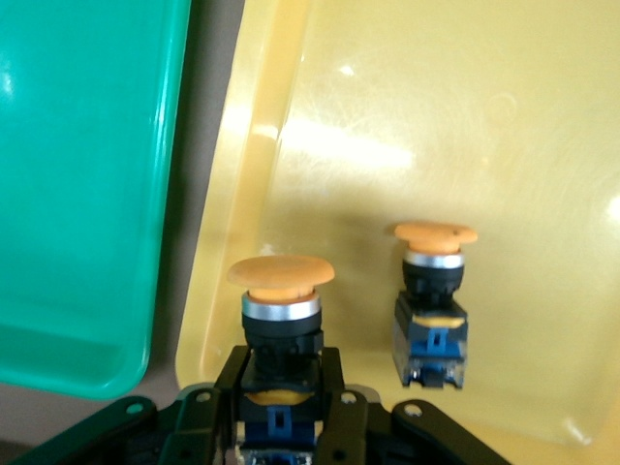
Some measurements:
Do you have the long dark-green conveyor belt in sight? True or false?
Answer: false
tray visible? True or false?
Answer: true
